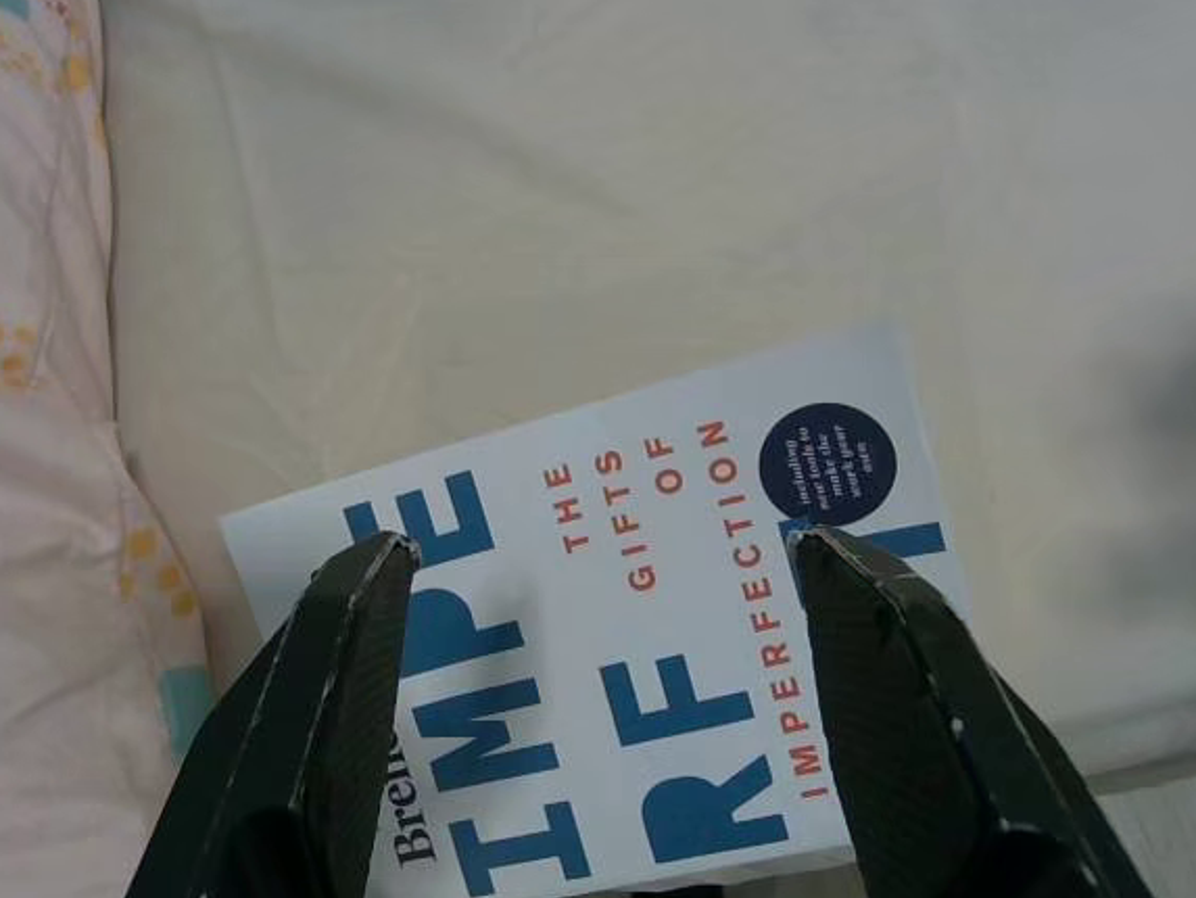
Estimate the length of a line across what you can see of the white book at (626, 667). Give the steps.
Actual span ≈ 14.1 cm
Edges: (554, 415), (686, 877)
Span in the image = √((686 - 554)² + (877 - 415)²) = 480 px
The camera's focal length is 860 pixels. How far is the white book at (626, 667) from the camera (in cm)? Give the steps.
Depth = focal length × actual span / span in the image = 860 × 14.1 / 480 = 25.3 cm
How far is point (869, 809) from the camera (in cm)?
8.9
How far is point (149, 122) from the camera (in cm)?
37.3
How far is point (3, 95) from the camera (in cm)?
31.6
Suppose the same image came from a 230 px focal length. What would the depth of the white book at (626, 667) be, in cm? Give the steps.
Depth = focal length × actual span / span in the image = 230 × 14.1 / 480 = 6.8 cm
